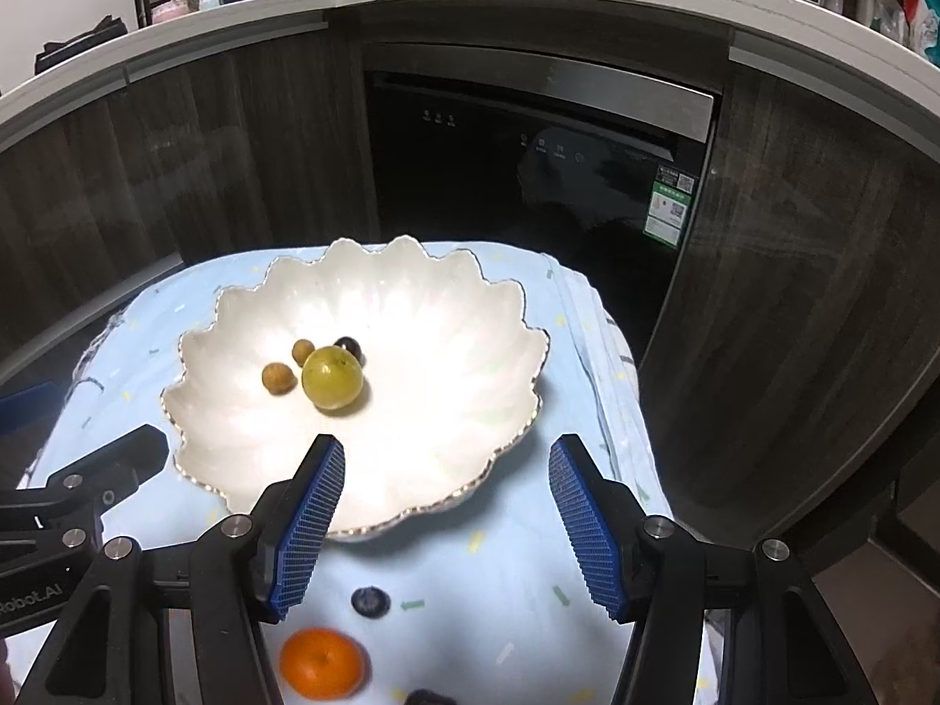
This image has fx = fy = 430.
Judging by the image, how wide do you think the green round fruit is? Roughly 0.047m
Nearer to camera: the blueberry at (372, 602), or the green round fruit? The blueberry
